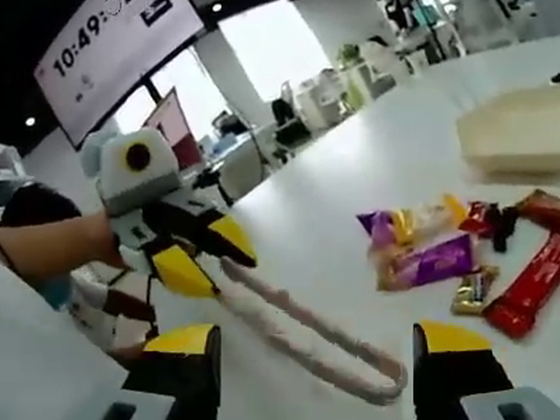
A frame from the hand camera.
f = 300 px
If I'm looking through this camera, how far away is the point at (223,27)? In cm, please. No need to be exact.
426 centimetres

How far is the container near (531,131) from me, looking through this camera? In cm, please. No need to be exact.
26 centimetres

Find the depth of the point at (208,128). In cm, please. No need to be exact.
445 centimetres

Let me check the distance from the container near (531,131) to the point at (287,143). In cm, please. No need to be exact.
223 centimetres

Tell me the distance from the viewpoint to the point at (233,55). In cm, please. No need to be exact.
442 centimetres

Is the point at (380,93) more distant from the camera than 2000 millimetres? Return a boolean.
True

